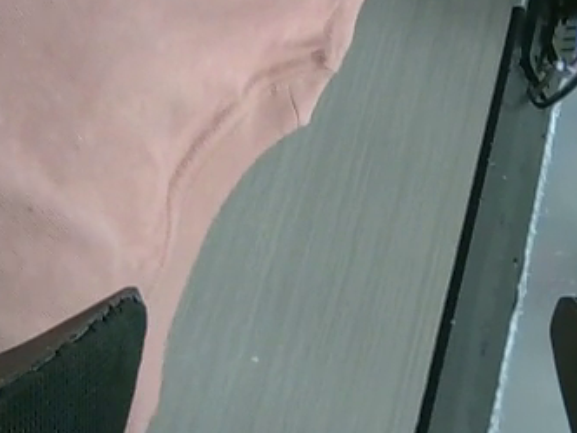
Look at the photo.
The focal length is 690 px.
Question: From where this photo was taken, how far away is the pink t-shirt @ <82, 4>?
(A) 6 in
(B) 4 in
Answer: (A) 6 in

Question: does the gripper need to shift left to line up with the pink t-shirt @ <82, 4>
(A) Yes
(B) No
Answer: (A) Yes

